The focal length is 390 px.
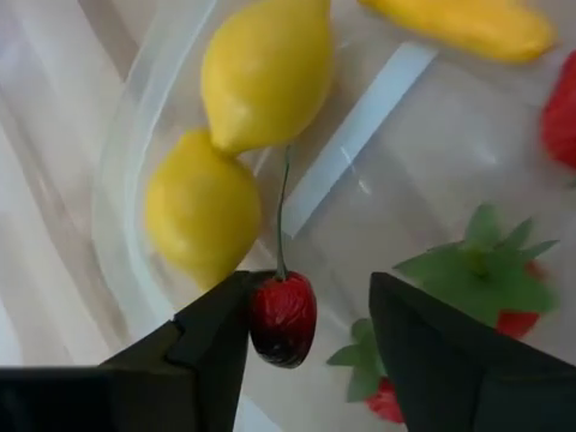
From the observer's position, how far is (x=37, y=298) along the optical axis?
0.256 metres

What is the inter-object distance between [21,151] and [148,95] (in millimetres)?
118

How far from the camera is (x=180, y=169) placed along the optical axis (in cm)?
13.9

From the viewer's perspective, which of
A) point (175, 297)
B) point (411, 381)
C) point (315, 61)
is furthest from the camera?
point (175, 297)

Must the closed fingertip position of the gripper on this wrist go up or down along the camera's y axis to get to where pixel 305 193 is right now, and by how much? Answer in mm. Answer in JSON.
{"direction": "up", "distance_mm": 30}

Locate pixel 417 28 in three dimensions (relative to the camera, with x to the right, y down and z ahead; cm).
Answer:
(4.4, -6.4, 13.4)

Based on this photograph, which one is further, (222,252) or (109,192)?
(109,192)

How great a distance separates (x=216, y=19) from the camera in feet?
0.582

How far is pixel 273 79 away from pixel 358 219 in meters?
0.065

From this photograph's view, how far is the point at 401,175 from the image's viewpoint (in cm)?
15.0

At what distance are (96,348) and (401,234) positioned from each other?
0.651 feet

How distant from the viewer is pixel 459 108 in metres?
0.139

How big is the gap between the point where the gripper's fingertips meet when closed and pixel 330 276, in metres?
0.056

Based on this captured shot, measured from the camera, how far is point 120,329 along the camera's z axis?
226mm

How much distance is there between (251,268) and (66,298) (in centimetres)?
14.7

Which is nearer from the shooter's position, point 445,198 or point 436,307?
point 436,307

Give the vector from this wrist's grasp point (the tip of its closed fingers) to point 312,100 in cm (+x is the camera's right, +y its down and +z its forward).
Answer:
(0.2, -6.0, 2.3)

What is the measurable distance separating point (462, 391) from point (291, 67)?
0.102m

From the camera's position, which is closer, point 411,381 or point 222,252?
point 411,381

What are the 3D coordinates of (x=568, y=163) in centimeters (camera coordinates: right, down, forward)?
(7.6, -1.4, 10.8)

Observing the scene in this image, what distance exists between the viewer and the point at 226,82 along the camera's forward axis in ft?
0.421

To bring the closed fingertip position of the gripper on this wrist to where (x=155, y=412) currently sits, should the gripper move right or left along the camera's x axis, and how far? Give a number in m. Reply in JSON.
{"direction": "left", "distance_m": 0.022}

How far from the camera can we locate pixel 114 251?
220mm

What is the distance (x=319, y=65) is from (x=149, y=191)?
0.076 m

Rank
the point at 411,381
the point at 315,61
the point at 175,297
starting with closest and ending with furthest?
the point at 411,381 → the point at 315,61 → the point at 175,297

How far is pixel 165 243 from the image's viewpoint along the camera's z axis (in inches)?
5.58

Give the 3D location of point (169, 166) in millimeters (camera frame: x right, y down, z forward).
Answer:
(-44, -18, 142)
